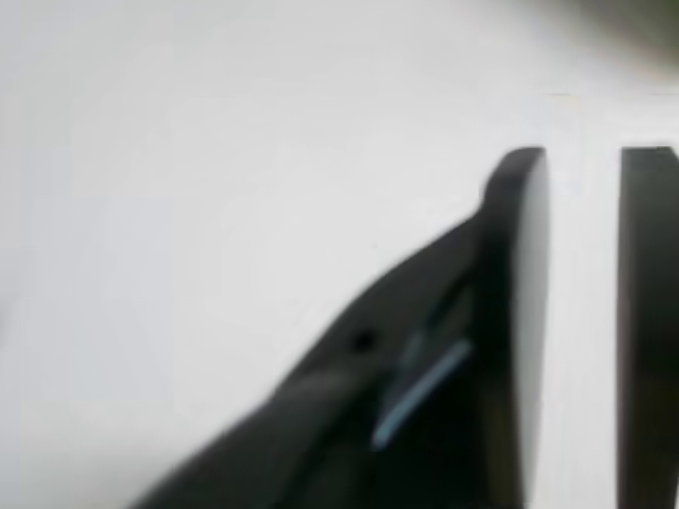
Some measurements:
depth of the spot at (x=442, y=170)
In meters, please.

Approx. 0.210 m

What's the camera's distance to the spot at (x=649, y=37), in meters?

Approx. 0.211 m

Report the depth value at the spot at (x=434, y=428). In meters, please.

Approx. 0.086 m

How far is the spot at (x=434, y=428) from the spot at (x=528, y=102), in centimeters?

Approx. 14.3 cm

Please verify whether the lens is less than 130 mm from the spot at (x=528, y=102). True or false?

False

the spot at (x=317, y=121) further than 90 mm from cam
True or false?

True

